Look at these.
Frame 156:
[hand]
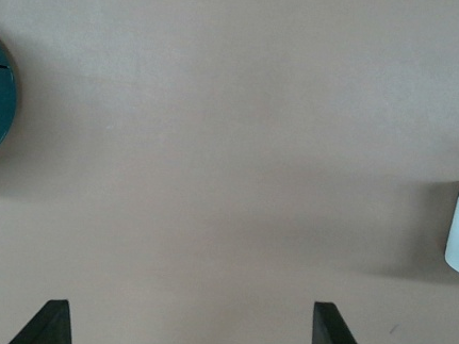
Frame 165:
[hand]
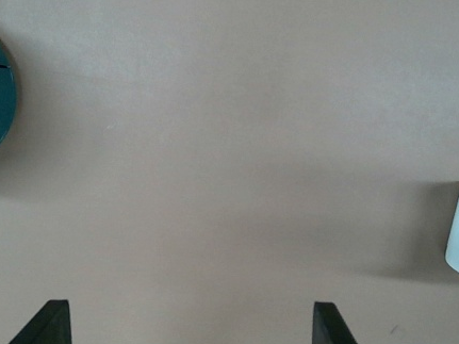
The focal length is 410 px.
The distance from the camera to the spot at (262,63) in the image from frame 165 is 61.6 cm.
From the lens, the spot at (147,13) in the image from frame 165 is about 59.5 cm away.
